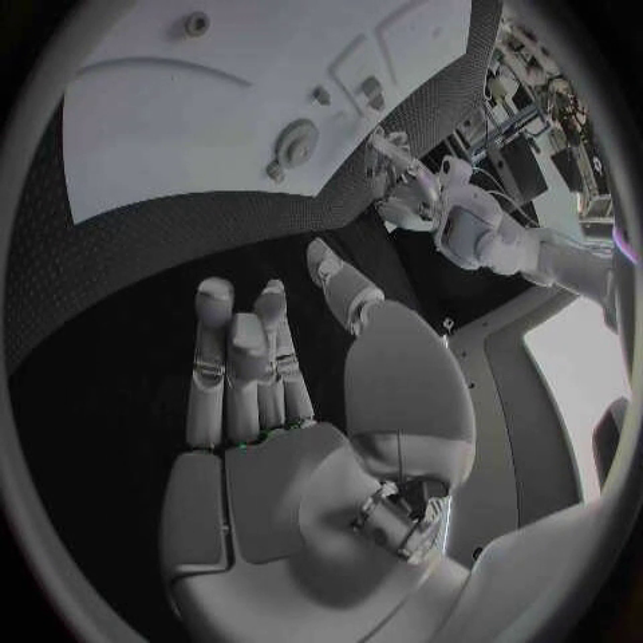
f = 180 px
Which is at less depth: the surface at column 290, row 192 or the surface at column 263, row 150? The surface at column 263, row 150
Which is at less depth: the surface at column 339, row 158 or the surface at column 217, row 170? The surface at column 217, row 170
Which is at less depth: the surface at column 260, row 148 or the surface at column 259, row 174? The surface at column 260, row 148
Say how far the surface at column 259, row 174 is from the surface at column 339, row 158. 16.4 centimeters
